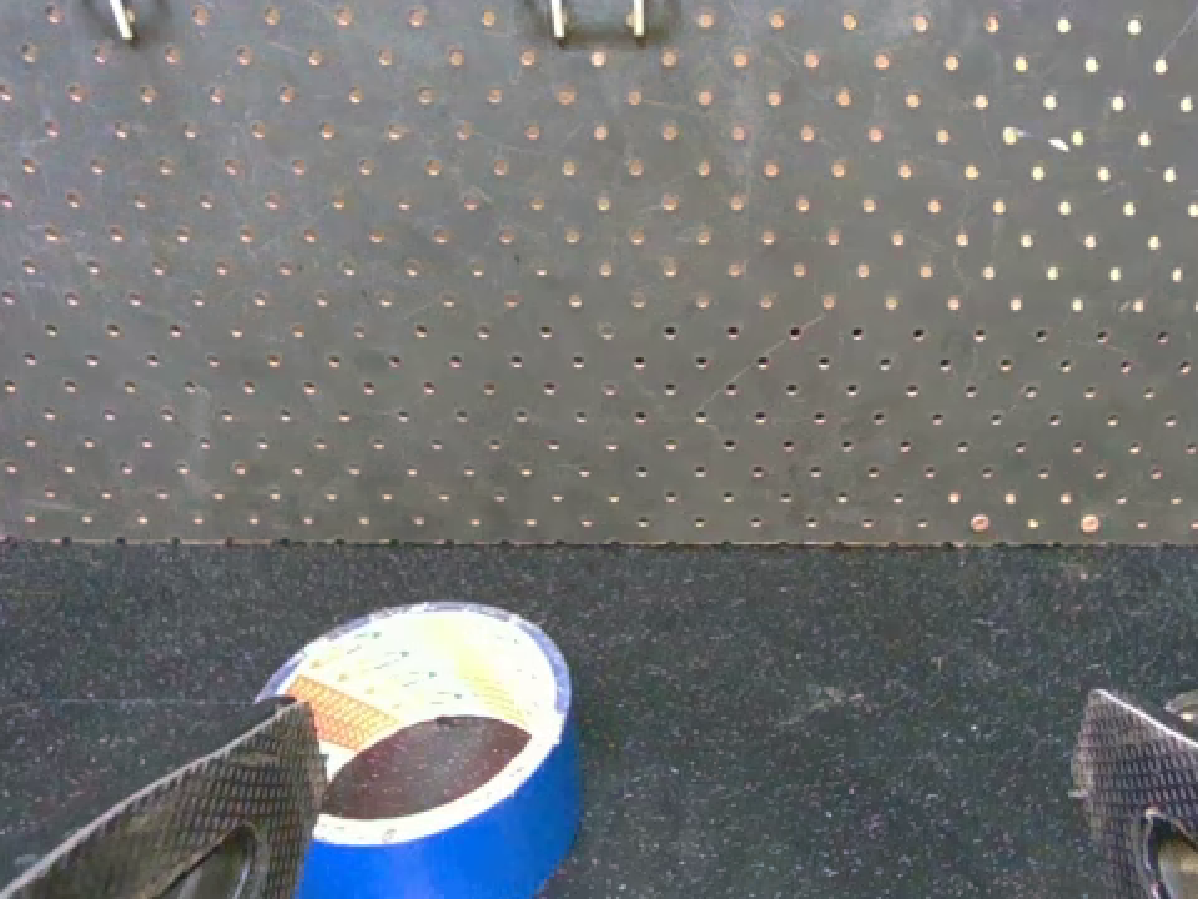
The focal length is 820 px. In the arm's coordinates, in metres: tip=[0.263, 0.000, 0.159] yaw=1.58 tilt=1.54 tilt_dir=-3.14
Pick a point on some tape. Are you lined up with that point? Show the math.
Tape: at (435, 752)
Where the gripper would land if lowered straight down: below the picture
Error right in the picture ~ -0.091 m
Error up in the picture ~ 0.122 m
Picture right, in the arm's axes = (cos(yaw), sin(yaw)) = (cos(1.58), sin(1.58)) = (-0.009, 1.000)
Picture up, in the arm's axes = (-sin(yaw), cos(yaw)) = (-1.000, -0.009)
Move = error right * picture right + error up * picture up = -0.091 * (-0.009, 1.000) + 0.122 * (-1.000, -0.009) = (-0.121, -0.092) m
New position = tip + move = (0.263, 0.000) + (-0.121, -0.092) = (0.142, -0.092) m
Distance to move = sqrt((-0.121)**2 + (-0.092)**2) = 0.152 m
Lined up (within 0.02 m)? 0.152 >= 0.02, so no
